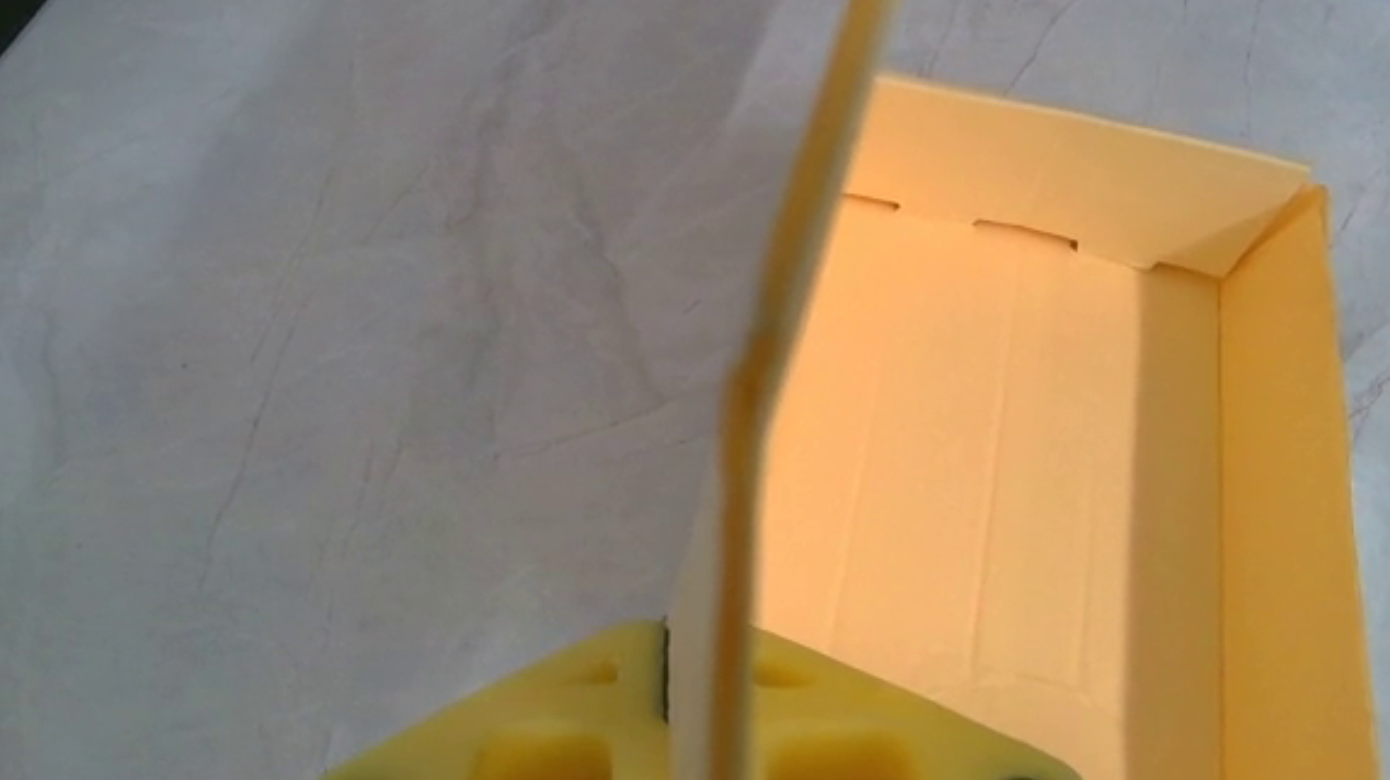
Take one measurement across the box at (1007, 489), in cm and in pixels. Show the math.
Physical span ≈ 11.4 cm
Opposite edges: (764, 489), (1347, 489)
Span in the image = 1347 − 764 = 583 px
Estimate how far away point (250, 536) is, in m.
0.223
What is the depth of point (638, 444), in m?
0.228
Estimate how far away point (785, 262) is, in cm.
24.0
